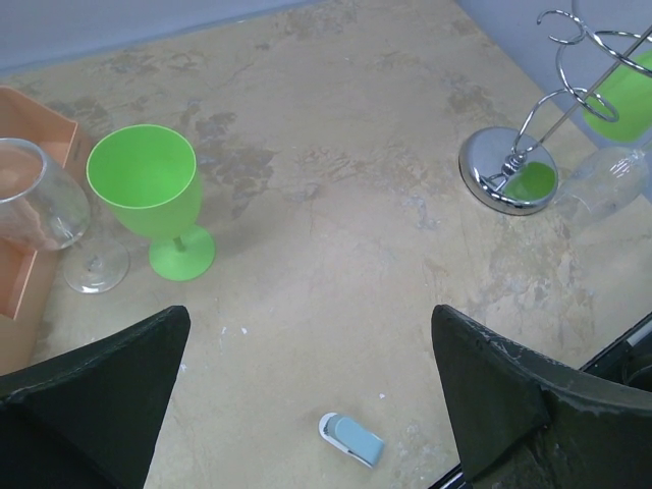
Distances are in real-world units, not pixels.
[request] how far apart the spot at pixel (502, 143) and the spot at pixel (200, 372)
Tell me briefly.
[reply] About 20.2 inches.
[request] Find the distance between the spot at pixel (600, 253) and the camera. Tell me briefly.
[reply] Close to 21.5 inches.
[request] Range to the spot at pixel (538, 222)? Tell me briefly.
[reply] Looks like 21.8 inches.
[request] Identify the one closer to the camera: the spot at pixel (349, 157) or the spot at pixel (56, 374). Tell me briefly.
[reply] The spot at pixel (56, 374) is the nearer one.
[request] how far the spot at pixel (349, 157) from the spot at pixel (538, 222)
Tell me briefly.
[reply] My estimate is 11.1 inches.
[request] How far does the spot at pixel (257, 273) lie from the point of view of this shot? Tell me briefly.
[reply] Somewhere near 18.3 inches.
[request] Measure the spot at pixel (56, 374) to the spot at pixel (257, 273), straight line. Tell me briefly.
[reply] Around 15.1 inches.
